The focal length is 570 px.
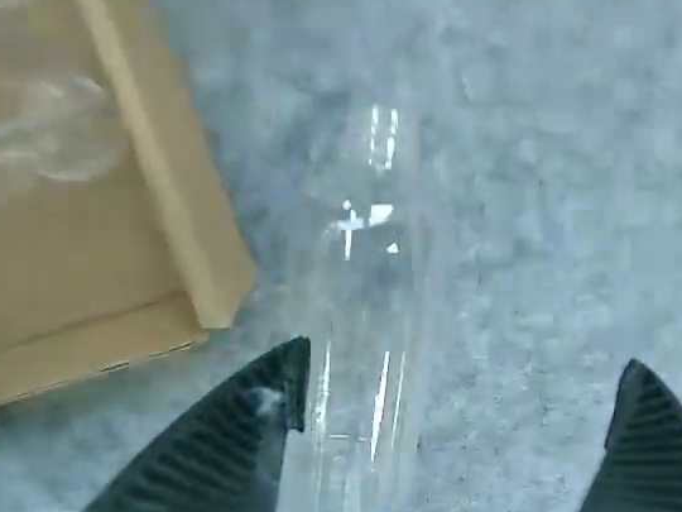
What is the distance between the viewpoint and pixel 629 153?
6.22 inches

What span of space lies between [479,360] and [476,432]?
0.086 feet

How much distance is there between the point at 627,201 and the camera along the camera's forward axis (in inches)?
6.36

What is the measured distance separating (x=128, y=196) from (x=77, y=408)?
3.05 inches

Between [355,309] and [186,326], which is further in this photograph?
[355,309]

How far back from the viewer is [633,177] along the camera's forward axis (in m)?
0.16

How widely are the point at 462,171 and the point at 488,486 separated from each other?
0.11 m

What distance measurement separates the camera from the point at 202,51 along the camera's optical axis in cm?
16.4

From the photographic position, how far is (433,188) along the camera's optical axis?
16.6cm

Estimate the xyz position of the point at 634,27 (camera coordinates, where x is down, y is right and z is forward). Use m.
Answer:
(-0.061, 0.079, 0.150)

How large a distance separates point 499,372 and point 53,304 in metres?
0.14

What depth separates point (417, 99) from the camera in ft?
0.53

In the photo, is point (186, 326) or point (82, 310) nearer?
point (186, 326)

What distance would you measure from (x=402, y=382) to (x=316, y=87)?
9.6 cm

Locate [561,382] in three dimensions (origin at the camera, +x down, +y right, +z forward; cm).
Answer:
(4.0, 7.0, 17.9)

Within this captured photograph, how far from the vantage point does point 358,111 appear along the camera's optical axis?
0.536 ft

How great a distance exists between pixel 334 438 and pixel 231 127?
106 millimetres

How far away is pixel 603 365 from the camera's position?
17.6cm

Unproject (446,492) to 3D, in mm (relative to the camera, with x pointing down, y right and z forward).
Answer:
(81, 36, 195)

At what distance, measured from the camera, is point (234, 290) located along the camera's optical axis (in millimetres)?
148

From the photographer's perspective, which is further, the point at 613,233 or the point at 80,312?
the point at 80,312
